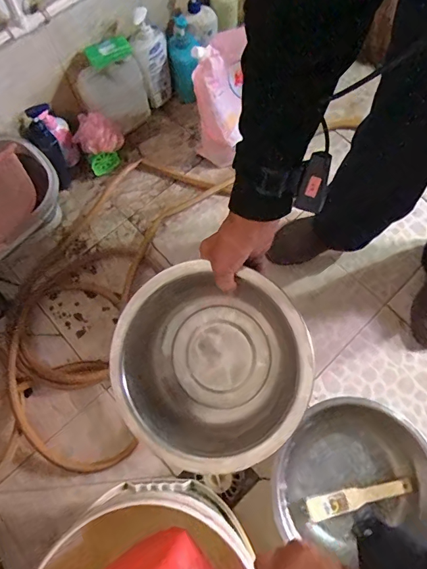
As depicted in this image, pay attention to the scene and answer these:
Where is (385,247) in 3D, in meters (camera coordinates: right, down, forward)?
(0.434, -0.097, 1.041)

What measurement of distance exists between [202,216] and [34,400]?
585 millimetres

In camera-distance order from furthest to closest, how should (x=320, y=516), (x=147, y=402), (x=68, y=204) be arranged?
(x=68, y=204), (x=320, y=516), (x=147, y=402)

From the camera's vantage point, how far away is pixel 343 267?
1035mm

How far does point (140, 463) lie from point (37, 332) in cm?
36.7

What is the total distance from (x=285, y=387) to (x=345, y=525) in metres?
0.396

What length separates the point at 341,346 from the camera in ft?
3.167

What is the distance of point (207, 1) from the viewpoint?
1078 mm

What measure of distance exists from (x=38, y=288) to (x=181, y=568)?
27.23 inches

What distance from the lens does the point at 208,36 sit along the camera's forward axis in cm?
111.9

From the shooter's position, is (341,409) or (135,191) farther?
(135,191)

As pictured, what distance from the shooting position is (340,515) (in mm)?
841

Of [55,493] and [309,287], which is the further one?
[309,287]

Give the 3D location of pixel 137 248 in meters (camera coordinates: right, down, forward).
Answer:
(-0.192, -0.093, 1.040)

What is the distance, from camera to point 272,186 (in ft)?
1.606

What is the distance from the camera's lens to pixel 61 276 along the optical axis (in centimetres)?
100.3

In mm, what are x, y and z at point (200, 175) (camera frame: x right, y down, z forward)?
(-35, -303, 1118)

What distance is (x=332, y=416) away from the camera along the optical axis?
0.874 meters

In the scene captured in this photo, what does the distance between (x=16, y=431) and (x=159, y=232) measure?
537mm

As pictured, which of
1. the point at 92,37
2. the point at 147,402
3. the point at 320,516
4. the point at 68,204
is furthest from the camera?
the point at 68,204

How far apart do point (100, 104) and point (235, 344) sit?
2.320ft

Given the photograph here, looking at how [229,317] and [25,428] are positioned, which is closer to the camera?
[229,317]

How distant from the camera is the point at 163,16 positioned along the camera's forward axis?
1042mm
